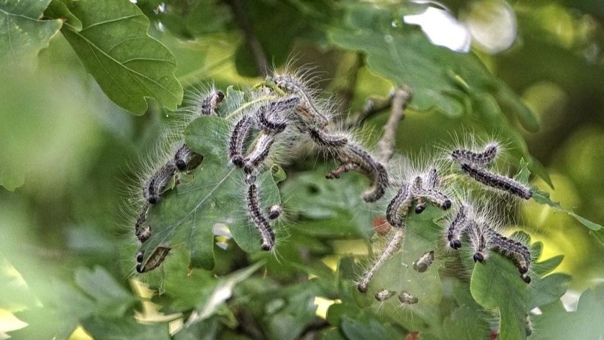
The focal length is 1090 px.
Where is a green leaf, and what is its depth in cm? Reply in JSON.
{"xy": [207, 199], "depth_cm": 29.9}
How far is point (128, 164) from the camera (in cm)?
40.7
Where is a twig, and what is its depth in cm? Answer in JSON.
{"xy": [394, 122], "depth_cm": 39.9}
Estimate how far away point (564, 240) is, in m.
0.539
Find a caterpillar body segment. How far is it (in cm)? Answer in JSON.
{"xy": [497, 181], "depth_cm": 31.3}
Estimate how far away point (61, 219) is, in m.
0.438
